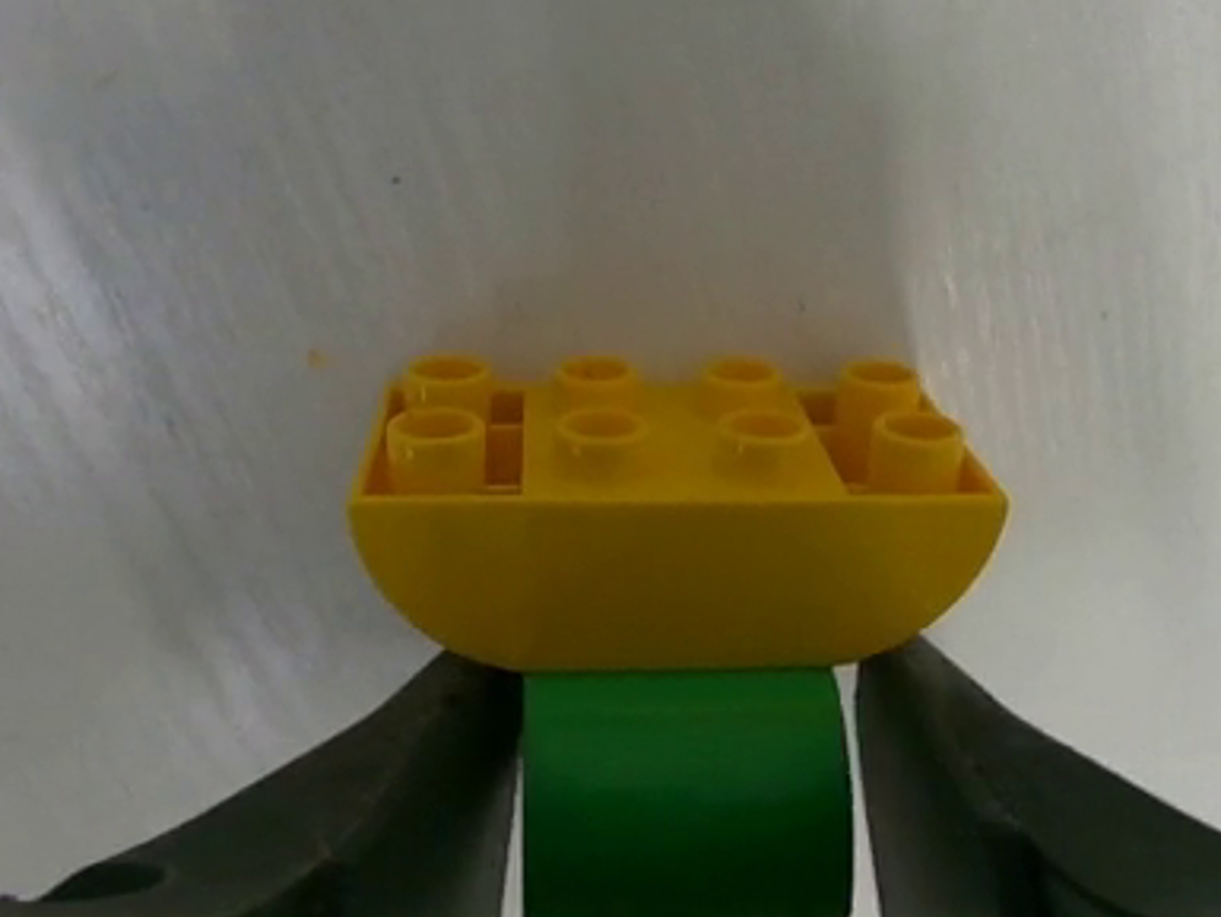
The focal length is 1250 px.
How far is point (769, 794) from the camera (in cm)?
11.3
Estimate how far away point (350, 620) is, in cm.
15.4
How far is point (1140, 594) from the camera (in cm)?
16.6
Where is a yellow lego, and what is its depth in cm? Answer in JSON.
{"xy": [600, 515], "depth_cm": 10.8}
